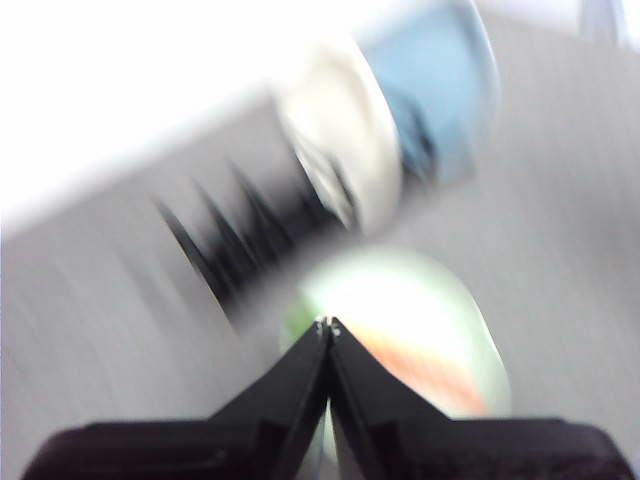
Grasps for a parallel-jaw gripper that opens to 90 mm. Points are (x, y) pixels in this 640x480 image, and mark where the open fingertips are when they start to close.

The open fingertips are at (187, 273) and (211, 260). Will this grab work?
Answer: Yes

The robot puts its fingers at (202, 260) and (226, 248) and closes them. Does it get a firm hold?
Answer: No

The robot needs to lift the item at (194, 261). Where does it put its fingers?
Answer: [[187, 277], [214, 260]]

